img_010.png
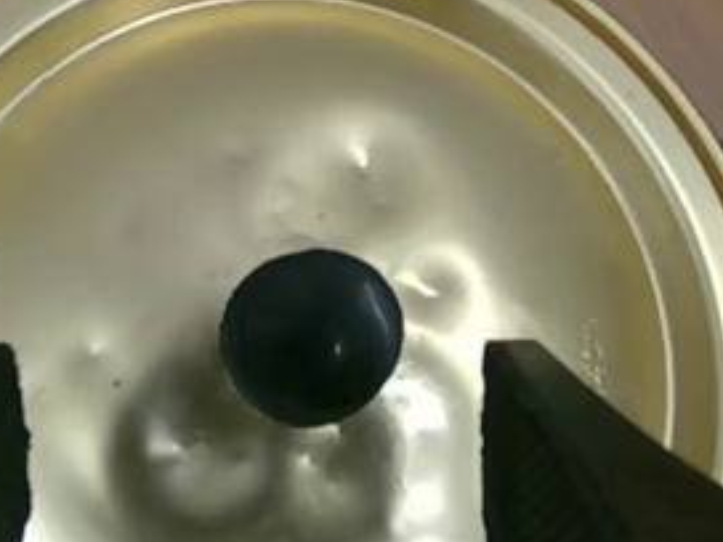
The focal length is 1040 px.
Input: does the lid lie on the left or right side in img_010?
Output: left
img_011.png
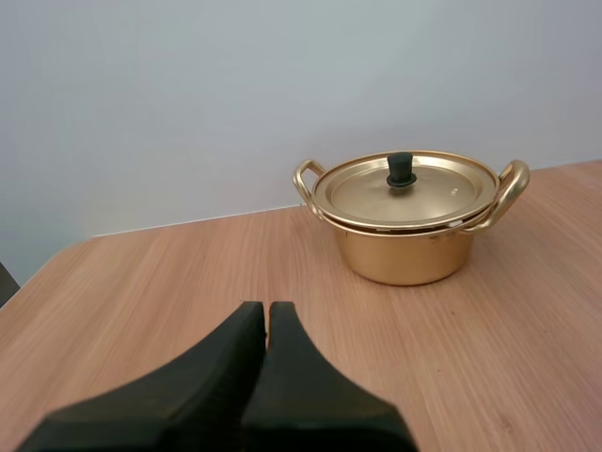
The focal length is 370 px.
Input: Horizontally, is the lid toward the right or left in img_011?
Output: right
